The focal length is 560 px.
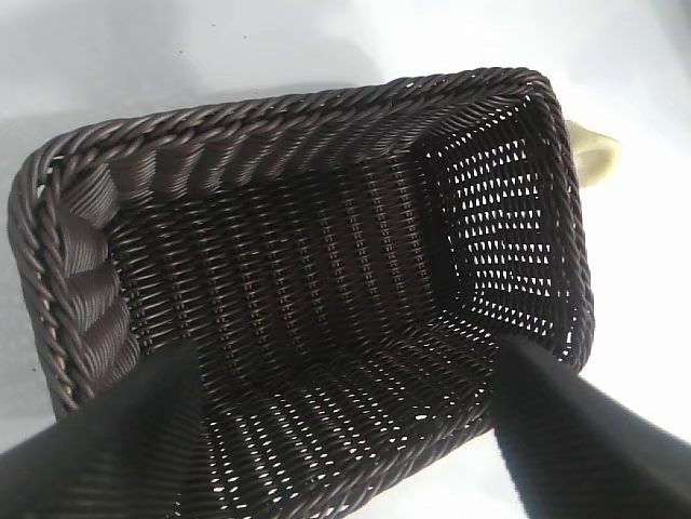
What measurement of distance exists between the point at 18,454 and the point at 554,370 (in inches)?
3.28

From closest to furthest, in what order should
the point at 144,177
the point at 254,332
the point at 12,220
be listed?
the point at 12,220, the point at 144,177, the point at 254,332

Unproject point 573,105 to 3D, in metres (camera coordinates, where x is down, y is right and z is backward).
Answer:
(-0.125, 0.198, -0.501)

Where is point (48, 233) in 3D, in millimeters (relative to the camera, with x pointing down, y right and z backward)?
(-4, -109, -202)

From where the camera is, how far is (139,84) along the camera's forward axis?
0.324 metres

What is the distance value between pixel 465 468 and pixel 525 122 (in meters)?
0.275

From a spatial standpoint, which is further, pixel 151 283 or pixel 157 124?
pixel 151 283

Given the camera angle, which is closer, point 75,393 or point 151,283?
point 75,393

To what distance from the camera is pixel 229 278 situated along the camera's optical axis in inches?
12.99

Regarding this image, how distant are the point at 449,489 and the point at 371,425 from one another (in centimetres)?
18.5

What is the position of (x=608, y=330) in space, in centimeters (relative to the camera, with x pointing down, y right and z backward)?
(8.0, 24.2, -53.0)

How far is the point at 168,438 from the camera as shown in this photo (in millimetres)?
102

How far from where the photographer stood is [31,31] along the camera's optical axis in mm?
298

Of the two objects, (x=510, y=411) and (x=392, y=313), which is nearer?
(x=510, y=411)

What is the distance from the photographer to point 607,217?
0.526 meters

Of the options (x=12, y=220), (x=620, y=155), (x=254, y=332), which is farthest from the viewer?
(x=620, y=155)

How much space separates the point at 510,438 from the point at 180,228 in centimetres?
24.9

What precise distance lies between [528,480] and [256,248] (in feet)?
0.841

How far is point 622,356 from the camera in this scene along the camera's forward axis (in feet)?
1.770

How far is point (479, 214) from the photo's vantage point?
0.373 m

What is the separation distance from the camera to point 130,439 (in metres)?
0.086

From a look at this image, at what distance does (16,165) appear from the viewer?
0.963ft

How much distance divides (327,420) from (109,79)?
0.738 feet
